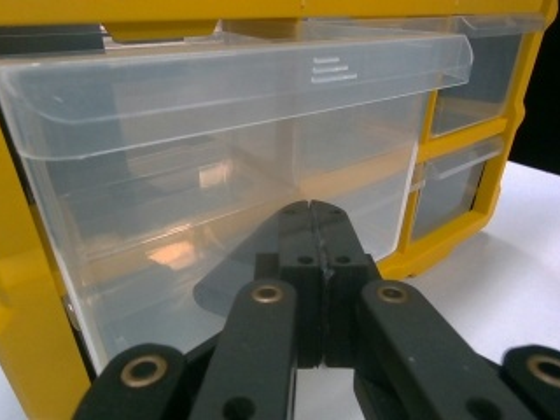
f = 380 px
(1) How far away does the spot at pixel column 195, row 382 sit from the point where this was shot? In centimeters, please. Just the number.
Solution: 6.5
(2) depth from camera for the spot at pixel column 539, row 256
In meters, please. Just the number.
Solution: 0.361
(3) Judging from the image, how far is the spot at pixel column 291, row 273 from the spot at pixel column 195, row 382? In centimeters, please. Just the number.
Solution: 3.1
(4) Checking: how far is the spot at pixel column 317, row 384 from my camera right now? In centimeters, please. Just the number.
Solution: 23.6
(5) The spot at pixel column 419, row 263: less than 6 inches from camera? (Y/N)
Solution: N
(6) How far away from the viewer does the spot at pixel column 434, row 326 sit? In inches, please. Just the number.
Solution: 2.6
